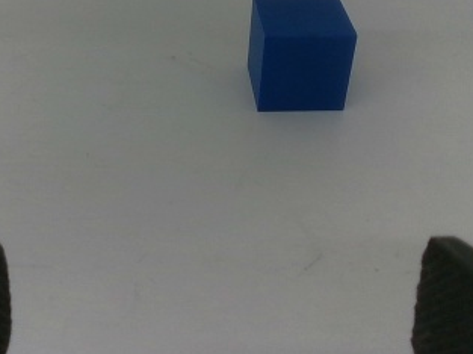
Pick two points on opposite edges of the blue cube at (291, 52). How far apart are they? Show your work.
Real span ≈ 6.2 cm
Endpoints: (248, 52), (354, 52)
Apparent span = 354 - 248 = 106 px
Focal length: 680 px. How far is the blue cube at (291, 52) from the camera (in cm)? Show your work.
Distance = focal length · real span / apparent span = 680 · 6.2 / 106 = 39.8 cm
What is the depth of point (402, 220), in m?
0.328
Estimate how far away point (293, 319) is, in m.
0.281
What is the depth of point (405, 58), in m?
0.450
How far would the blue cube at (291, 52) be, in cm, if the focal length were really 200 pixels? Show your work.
Distance = focal length · real span / apparent span = 200 · 6.2 / 106 = 11.7 cm
